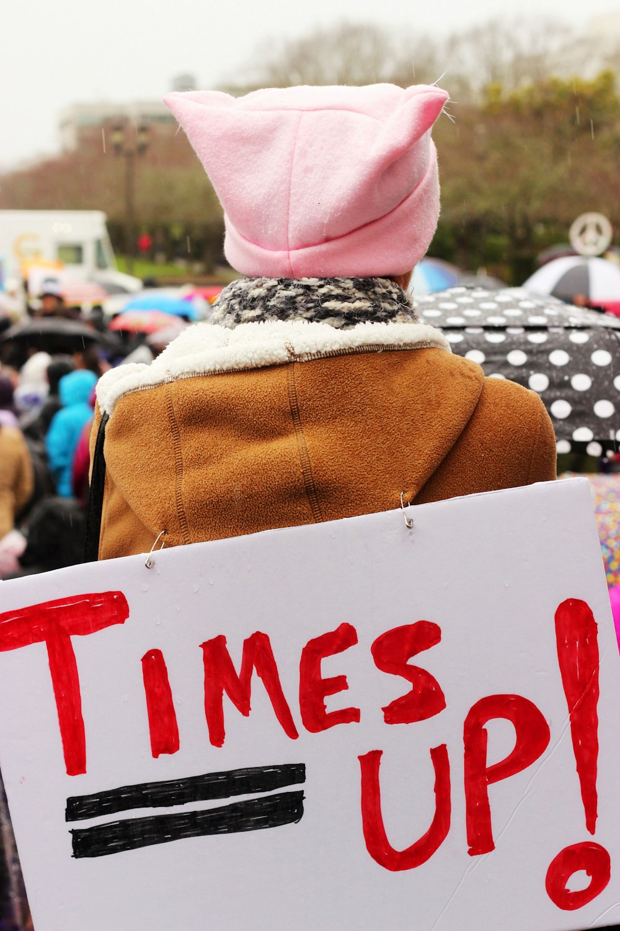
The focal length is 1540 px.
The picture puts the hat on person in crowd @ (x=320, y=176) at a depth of 1.52 m.
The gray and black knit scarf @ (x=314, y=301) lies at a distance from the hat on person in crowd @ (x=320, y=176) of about 0.12 m.
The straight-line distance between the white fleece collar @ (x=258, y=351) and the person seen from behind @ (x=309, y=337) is 0.05 m.
